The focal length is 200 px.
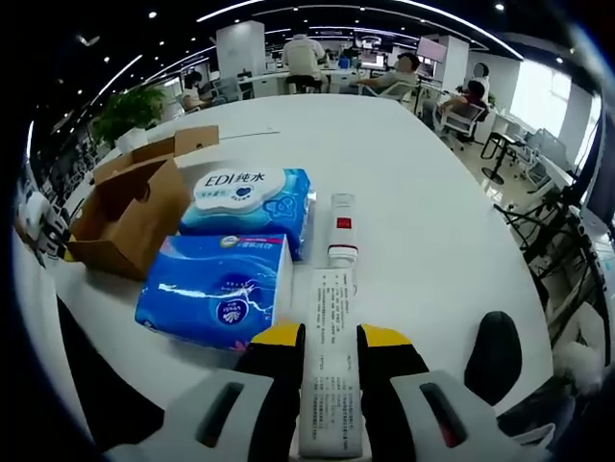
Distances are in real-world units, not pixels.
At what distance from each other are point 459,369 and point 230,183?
299mm

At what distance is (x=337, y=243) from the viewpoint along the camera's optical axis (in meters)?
0.189

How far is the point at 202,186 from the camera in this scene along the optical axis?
0.196 m

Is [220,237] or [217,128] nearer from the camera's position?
[220,237]

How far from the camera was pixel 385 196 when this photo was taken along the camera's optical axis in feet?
0.929

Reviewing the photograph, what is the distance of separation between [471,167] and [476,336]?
2728 millimetres

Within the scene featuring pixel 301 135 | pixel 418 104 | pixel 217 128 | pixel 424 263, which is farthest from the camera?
pixel 418 104

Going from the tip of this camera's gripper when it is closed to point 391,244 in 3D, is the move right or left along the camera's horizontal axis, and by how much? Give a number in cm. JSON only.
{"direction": "right", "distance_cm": 6.7}

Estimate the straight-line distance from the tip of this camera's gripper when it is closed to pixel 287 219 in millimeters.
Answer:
95

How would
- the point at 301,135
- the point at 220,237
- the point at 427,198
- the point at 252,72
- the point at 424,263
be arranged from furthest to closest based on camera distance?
the point at 252,72 → the point at 301,135 → the point at 427,198 → the point at 424,263 → the point at 220,237

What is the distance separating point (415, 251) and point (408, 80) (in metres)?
2.326

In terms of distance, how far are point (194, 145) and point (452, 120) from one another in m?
2.894

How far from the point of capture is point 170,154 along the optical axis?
0.330 metres

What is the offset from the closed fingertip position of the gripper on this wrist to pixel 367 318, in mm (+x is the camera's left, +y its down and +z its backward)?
(-29, 20, -43)

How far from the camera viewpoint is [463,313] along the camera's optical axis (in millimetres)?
164

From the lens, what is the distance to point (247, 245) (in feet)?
0.489

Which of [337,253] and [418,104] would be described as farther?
[418,104]

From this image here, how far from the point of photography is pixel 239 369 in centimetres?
6.3

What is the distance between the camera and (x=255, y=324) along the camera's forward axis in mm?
110

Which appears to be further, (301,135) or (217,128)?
(301,135)

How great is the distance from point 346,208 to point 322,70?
285.7 cm

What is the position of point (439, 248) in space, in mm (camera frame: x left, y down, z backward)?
(-143, 17, -221)

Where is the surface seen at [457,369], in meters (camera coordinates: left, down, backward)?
(-0.127, 0.127, -0.128)

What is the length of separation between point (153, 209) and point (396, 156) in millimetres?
425

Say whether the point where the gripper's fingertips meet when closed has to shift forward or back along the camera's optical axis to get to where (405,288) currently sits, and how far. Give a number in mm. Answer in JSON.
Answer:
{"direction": "forward", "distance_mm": 61}

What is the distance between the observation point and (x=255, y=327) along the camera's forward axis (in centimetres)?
10.9

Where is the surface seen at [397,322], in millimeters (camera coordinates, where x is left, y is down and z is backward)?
(-68, 81, -166)
